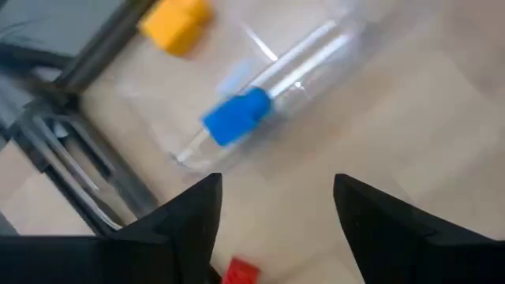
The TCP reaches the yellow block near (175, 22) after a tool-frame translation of 3.0 inches left, 3.1 inches up and 5.5 inches forward.
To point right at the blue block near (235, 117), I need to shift 1.1 inches left and 0.1 inches up.
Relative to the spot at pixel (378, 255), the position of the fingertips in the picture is higher.
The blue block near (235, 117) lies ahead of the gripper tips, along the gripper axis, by 4.5 inches.
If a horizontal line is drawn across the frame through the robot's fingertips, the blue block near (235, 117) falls above it.
